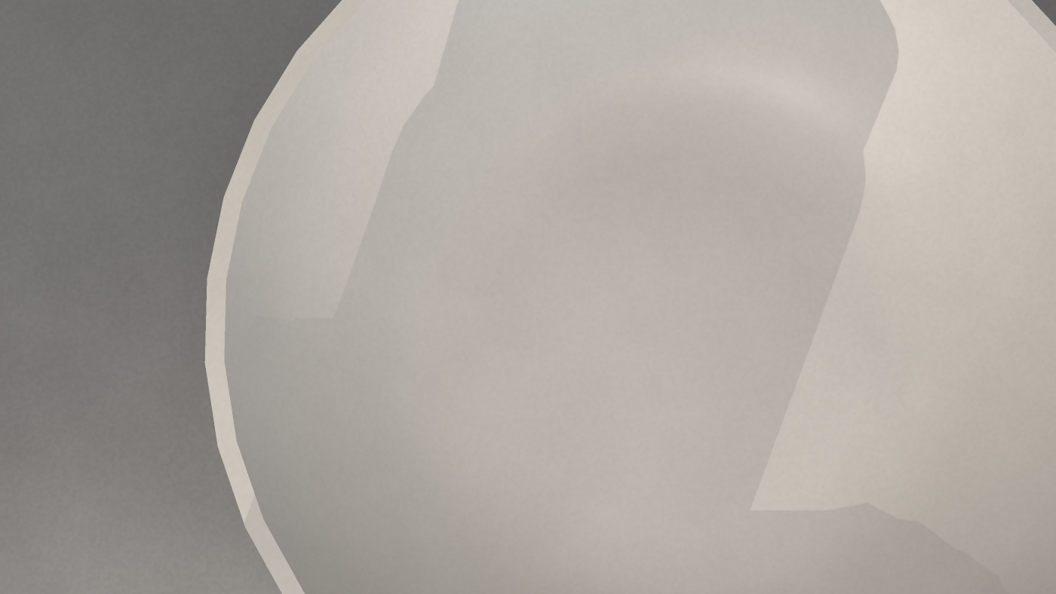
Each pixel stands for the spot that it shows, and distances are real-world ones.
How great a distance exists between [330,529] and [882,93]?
0.12 metres

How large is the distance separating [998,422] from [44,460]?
0.16 metres

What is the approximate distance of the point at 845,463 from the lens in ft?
1.05

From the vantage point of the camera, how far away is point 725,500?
0.32m

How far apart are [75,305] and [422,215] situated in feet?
0.20

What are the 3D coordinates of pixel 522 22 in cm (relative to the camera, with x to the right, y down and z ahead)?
(-0.1, -4.6, 32.3)

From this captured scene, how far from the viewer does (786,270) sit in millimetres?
327

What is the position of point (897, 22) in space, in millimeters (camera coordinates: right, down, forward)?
(61, -46, 320)

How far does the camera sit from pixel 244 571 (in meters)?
0.32

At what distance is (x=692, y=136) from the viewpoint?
0.33 metres

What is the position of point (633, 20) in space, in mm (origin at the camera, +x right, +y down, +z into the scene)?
(18, -47, 327)

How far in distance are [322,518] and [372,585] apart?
0.043 ft

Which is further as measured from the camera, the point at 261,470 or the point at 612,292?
the point at 612,292

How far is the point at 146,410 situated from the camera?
327 mm

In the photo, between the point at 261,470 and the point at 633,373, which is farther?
the point at 633,373

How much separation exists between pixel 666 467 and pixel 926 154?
69mm

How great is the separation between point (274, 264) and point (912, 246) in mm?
107

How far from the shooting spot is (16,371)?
328mm

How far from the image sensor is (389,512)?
0.31m

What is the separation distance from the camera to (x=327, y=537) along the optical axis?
30.3 cm
